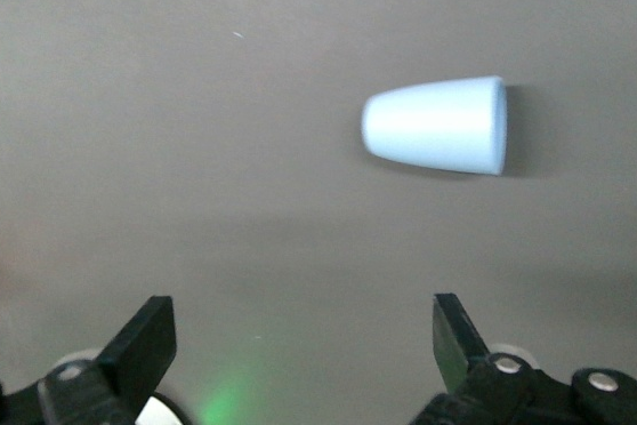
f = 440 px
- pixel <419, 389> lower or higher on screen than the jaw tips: lower
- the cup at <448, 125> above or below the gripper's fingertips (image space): above
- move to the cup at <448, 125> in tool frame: 9.5 cm to the right; 7.0 cm up; 17.2 cm forward
